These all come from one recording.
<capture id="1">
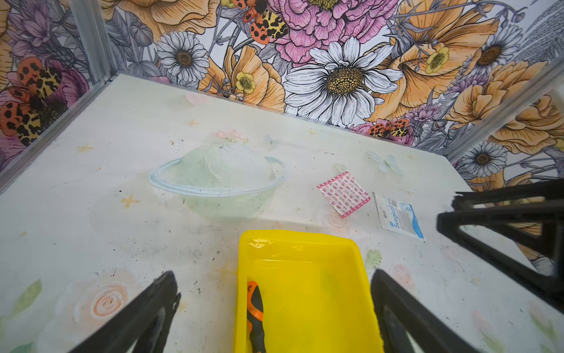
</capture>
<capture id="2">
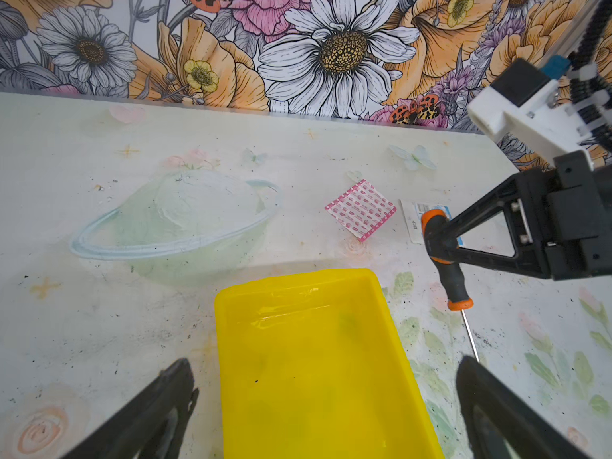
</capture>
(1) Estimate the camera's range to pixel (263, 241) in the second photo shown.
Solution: 0.40 m
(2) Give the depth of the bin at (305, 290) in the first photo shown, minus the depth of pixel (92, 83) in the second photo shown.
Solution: -0.21 m
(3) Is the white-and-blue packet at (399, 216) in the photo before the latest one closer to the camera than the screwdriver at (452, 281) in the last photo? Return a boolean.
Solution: false
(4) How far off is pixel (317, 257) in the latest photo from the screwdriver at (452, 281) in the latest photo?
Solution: 0.22 m
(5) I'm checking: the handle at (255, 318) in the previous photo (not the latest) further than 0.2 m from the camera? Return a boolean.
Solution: true
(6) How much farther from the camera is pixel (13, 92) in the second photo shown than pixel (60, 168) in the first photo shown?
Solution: 0.19 m
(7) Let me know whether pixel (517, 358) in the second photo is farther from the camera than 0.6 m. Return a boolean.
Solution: false
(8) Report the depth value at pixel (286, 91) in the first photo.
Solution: 0.60 m
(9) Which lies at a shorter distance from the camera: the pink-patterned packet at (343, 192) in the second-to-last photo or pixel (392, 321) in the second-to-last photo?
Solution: pixel (392, 321) in the second-to-last photo
